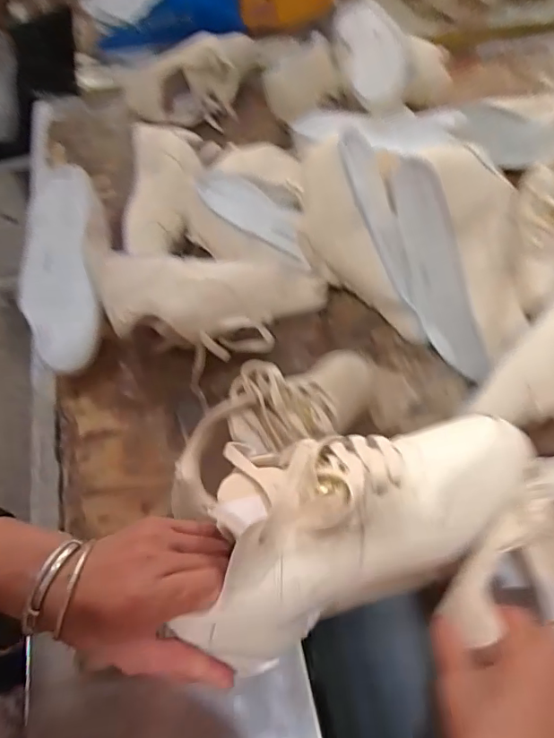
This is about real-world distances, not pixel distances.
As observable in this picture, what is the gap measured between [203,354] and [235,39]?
636 mm

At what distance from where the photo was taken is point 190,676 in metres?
0.288

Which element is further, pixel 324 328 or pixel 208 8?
pixel 208 8

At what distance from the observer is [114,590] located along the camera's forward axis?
0.902 ft

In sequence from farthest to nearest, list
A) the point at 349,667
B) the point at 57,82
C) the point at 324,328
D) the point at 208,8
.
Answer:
the point at 57,82 > the point at 208,8 > the point at 324,328 > the point at 349,667

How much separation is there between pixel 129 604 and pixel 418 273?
0.419 meters

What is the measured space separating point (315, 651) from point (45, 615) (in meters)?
0.286

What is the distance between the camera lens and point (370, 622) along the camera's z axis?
19.49 inches

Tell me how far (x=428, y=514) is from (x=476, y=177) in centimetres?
34.1

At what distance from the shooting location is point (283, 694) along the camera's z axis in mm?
442

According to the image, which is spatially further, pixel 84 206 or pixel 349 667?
pixel 84 206

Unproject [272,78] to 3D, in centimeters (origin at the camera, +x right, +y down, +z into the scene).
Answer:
(-0.6, -45.6, 80.0)

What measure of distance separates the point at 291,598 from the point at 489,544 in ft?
0.617

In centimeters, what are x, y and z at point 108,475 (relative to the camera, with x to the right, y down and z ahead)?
(-17.0, 10.8, 51.0)

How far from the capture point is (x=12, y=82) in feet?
3.778

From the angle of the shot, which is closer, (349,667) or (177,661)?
(177,661)

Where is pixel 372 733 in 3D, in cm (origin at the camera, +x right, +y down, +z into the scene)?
(8.4, 32.2, 44.7)

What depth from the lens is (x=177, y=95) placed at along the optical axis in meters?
0.822

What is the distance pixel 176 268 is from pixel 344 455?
292mm

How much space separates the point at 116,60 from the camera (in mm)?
956

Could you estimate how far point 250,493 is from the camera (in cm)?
30.9

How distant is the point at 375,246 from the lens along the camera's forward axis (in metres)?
0.536

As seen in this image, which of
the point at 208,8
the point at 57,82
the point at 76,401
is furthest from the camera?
the point at 57,82
